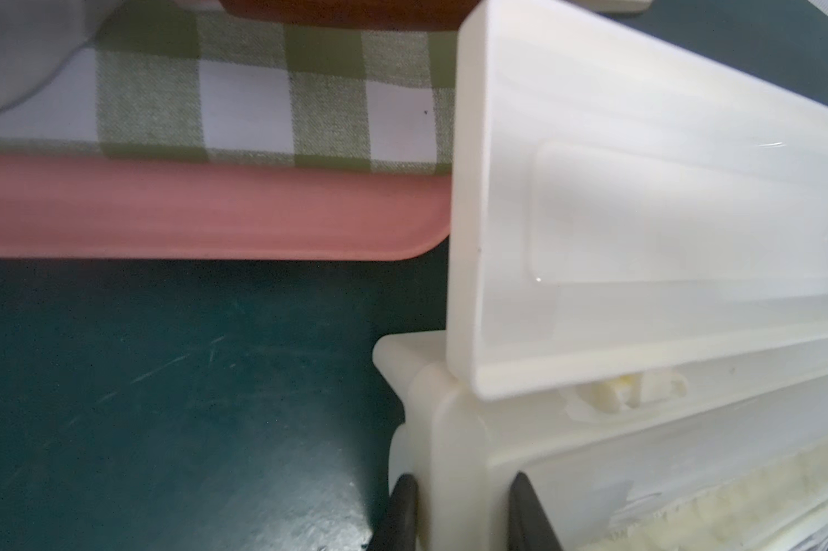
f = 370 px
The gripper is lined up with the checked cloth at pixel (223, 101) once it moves 70 mm to the left and 86 mm up.
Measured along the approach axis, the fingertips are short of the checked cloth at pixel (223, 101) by 58 mm.
